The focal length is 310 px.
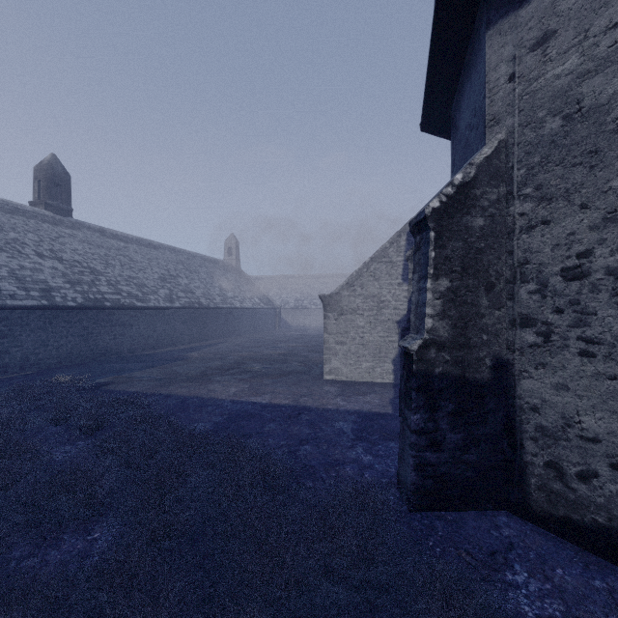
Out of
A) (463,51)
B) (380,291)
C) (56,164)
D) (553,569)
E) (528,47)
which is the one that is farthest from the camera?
(56,164)

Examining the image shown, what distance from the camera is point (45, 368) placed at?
1412 cm

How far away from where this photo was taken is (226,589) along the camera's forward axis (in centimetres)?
270

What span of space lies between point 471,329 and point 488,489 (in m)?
2.17

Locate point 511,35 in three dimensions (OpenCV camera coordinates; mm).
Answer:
(2706, -3661, 4133)

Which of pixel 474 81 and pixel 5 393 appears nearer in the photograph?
pixel 474 81

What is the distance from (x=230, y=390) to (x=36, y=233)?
1666 cm

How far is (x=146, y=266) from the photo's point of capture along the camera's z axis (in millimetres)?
24109

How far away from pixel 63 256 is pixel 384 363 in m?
18.8

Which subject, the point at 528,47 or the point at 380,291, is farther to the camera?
the point at 380,291

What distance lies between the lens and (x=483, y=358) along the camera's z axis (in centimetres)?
418

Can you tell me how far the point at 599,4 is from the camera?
340 cm

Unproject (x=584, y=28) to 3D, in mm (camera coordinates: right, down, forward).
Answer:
(3124, -3179, 3502)

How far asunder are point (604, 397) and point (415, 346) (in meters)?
2.01

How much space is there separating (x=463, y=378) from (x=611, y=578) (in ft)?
7.54

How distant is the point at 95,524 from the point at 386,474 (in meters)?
4.16

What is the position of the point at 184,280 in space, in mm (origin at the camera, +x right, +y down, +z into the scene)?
(-10836, -2488, 26984)

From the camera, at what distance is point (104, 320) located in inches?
669

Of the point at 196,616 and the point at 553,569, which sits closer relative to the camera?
the point at 196,616

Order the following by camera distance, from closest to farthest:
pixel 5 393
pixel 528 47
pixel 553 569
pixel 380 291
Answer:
1. pixel 553 569
2. pixel 528 47
3. pixel 5 393
4. pixel 380 291

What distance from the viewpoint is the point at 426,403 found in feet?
13.7

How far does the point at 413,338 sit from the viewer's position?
4.38 m

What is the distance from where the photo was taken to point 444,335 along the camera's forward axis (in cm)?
418
